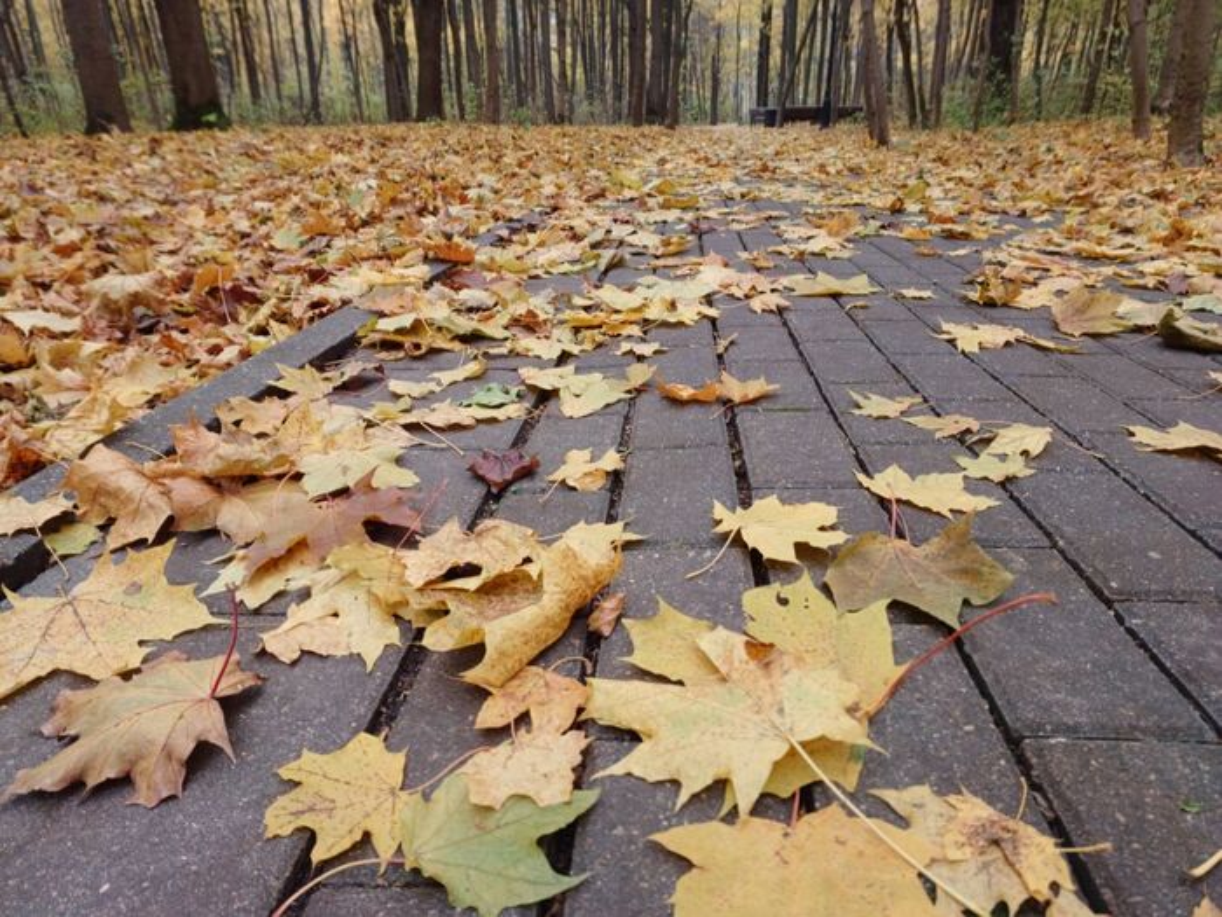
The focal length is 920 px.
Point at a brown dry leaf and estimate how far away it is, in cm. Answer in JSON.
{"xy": [796, 868], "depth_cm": 38.9}
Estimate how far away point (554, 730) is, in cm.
46.9
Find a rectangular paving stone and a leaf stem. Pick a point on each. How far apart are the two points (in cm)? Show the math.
Rectangular paving stone: at (1072, 662), depth: about 51.0 cm
Leaf stem: at (954, 638), depth: about 51.8 cm
Offset in the image plane: about 6.4 cm
Depth offset = 51.8 - 51.0 = 0.8 cm
Straight-line distance = sqrt(offset in the image plane^2 + depth offset^2) = sqrt(6.4^2 + 0.8^2) = 6.4 cm
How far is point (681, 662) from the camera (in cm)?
50.1
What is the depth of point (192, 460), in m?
0.72
